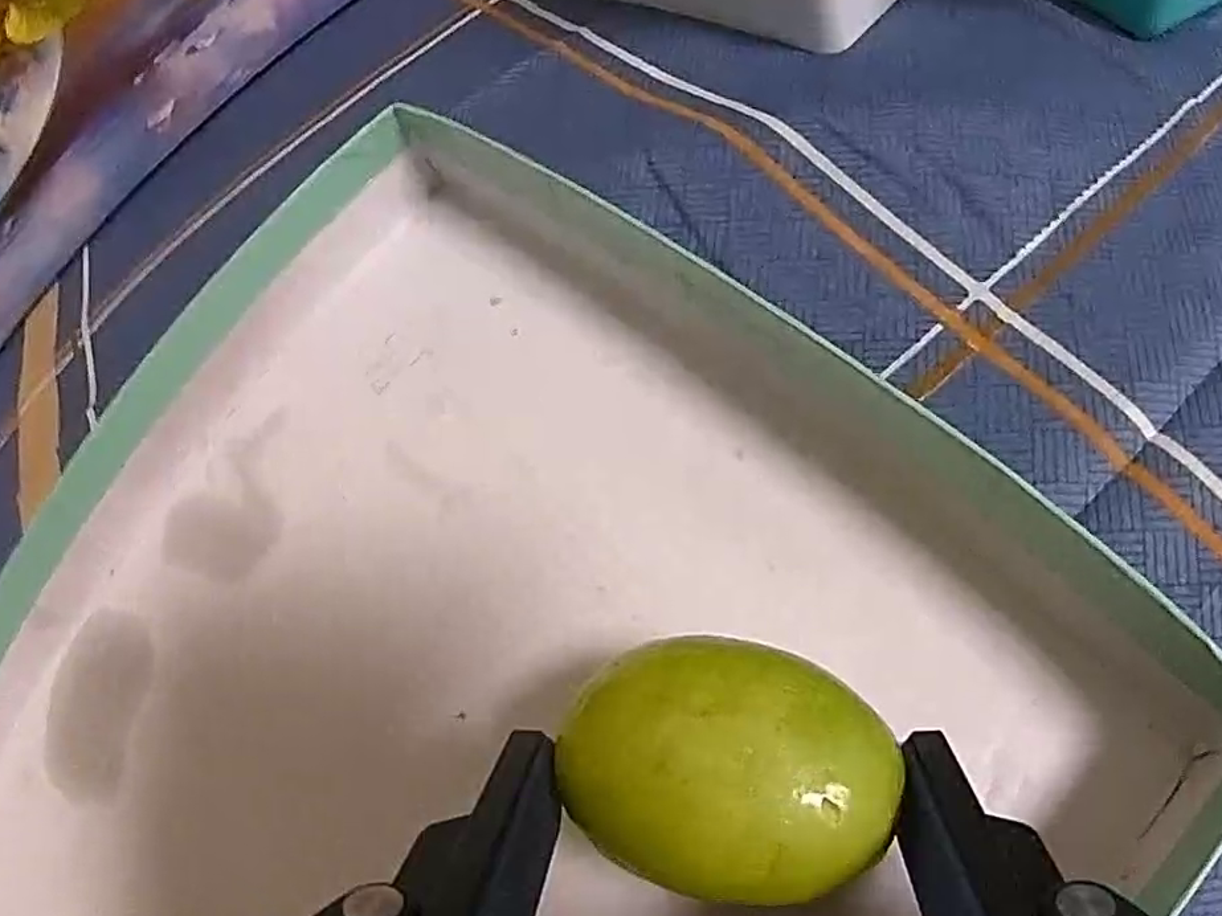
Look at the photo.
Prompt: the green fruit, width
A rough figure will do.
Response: 5 centimeters.

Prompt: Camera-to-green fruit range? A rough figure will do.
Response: 10 centimeters.

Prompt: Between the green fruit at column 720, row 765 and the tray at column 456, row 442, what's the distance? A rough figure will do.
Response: 10 centimeters.

